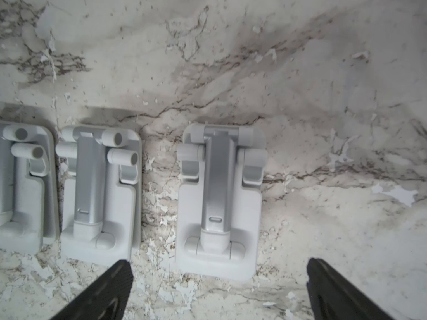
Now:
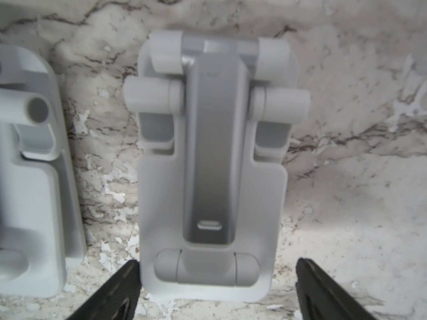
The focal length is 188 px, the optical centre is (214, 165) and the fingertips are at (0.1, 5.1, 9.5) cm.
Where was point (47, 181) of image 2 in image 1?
[131, 195]
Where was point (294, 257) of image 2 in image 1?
[279, 260]
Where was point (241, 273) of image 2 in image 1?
[233, 253]
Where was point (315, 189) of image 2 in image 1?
[287, 208]
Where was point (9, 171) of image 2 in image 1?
[113, 189]
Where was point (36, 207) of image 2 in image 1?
[123, 209]
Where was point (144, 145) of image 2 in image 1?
[182, 177]
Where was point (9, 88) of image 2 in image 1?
[121, 148]
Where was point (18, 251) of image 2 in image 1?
[111, 234]
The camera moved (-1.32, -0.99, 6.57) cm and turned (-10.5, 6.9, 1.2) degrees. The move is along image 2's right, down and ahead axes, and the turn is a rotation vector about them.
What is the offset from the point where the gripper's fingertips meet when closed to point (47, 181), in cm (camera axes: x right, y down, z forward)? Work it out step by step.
Match in image 1: (131, 195)
Lens distortion: small
Corrected for the turn = (131, 195) rotated by (10.5, -6.9, -1.2) degrees = (104, 163)
Parallax in x = 104 - 47 = 57 px
Pixels from centre = 104 - 214 = -110 px
Depth = (focal length * move right - pixels from centre * move ahead) / parallax = (188 * (-1.32) - (-110) * 6.57) / 57 = (-248.16 - (-722.7)) / 57 = 474.54 / 57 = 8.3 cm
Right of the camera = (x - centre x) * depth / focal length = (47 - 214) * 8.3 / 188 = -7.4 cm
Down from the camera = (y - centre y) * depth / focal length = (181 - 165) * 8.3 / 188 = 0.7 cm
From the fingertips = (right, down, depth) - fingertips = (-7.4, 0.7, 8.3) - (0.1, 5.1, 9.5) = (-7.5, -4.4, -1.2) cm
Between the fingers? no
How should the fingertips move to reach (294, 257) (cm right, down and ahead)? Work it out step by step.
Match in image 1: (279, 260)
Lens distortion: small
Corrected for the turn = (279, 260) rotated by (10.5, -6.9, -1.2) degrees = (252, 217)
Parallax in x = 252 - 294 = -42 px
Pixels from centre = 252 - 214 = 38 px
Depth = (focal length * move right - pixels from centre * move ahead) / parallax = (188 * (-1.32) - 38 * 6.57) / (-42) = (-248.16 - 249.66) / (-42) = -497.82 / (-42) = 11.9 cm
Right of the camera ≈ 5.0 cm
Down from the camera ≈ 5.5 cm
From the fingertips = (right, down, depth) - fingertips = (5.0, 5.5, 11.9) - (0.1, 5.1, 9.5) = (4.9, 0.4, 2.4) cm
Between the fingers? no
